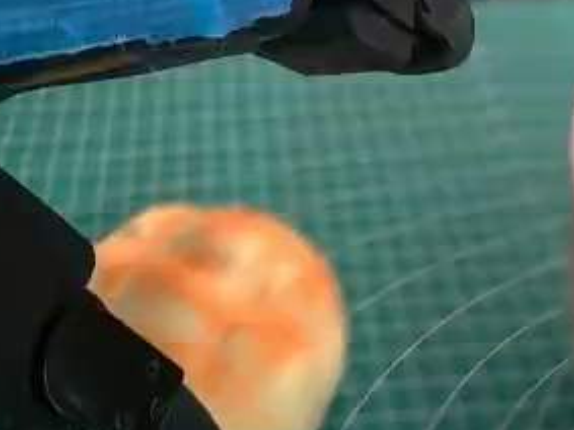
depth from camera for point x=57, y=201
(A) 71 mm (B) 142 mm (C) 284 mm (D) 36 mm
(C)
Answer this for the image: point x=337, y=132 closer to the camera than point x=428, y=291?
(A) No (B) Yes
(A)
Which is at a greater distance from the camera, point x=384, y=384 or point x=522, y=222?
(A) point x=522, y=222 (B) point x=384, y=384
(A)
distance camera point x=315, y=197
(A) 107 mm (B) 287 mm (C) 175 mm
(B)
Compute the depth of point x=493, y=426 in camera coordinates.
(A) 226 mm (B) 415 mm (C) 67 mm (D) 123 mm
(A)
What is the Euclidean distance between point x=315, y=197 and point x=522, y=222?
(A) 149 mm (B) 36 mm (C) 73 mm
(C)
